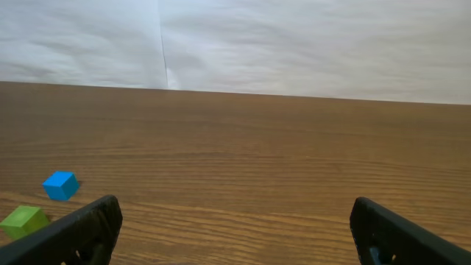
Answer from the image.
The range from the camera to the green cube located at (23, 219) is 261 mm.
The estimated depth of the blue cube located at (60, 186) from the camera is 308 mm.
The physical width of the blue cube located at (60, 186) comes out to 41 mm.
